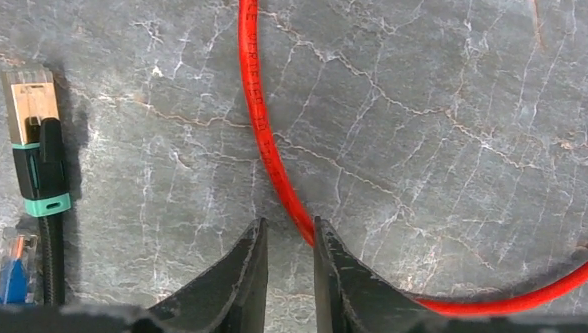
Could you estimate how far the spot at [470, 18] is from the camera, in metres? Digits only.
0.150
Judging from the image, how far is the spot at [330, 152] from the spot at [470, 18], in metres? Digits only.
0.067
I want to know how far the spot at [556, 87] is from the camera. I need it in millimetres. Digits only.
161
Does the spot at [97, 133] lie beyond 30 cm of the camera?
No.
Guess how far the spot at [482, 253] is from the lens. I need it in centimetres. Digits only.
17.1
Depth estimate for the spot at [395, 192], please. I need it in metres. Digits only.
0.159
